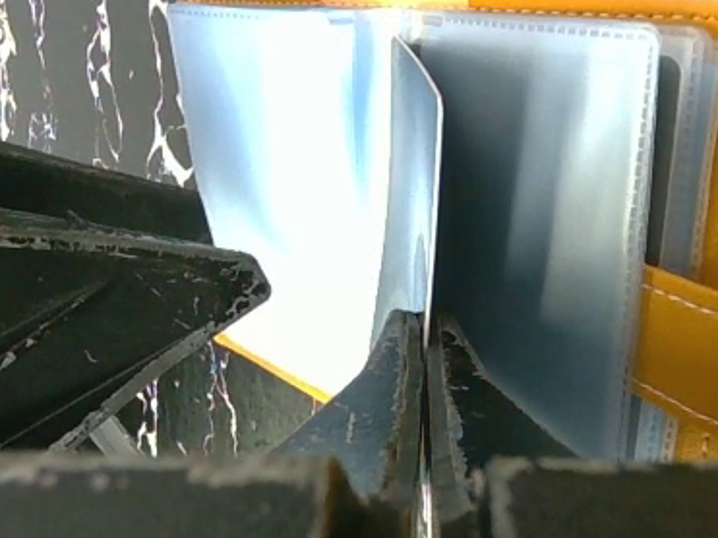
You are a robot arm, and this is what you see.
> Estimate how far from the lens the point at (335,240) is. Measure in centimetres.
~18.0cm
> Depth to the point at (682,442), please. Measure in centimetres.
~11.6cm
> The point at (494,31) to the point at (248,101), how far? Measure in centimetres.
~7.8cm
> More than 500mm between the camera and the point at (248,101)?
nope
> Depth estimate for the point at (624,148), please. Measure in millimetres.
~106mm
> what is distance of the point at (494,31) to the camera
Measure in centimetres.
~12.5cm
